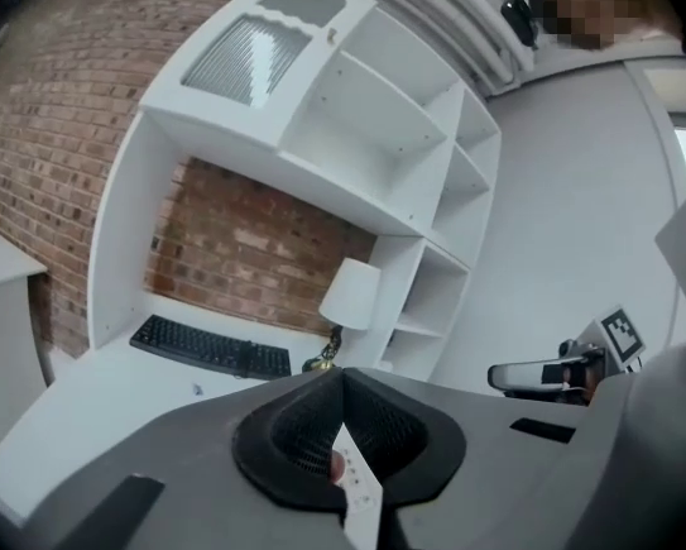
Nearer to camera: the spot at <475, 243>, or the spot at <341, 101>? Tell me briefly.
The nearer one is the spot at <341, 101>.
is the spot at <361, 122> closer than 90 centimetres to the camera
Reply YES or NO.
YES
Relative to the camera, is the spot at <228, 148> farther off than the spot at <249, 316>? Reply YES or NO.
NO
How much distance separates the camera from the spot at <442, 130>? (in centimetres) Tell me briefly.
It's roughly 46 centimetres from the lens.
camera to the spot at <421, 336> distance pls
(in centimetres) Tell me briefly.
I'd estimate 72 centimetres.
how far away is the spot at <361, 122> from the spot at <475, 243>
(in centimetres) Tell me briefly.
Approximately 59 centimetres.
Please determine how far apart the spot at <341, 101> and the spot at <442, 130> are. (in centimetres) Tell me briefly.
It's about 32 centimetres.
